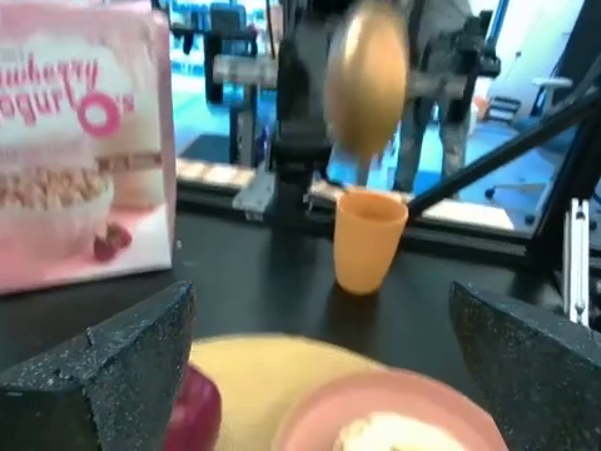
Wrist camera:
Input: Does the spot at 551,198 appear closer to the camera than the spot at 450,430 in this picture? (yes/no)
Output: No.
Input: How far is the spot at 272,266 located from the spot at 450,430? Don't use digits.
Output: Twenty-seven centimetres.
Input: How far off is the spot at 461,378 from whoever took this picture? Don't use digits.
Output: Thirty-eight centimetres.
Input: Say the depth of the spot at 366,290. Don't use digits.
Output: Forty-eight centimetres.
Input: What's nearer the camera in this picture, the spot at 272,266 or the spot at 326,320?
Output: The spot at 326,320.
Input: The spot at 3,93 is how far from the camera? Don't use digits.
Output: Thirty-four centimetres.
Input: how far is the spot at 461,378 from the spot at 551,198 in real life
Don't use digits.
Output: Thirty centimetres.
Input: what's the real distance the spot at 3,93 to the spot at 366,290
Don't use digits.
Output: Forty-one centimetres.
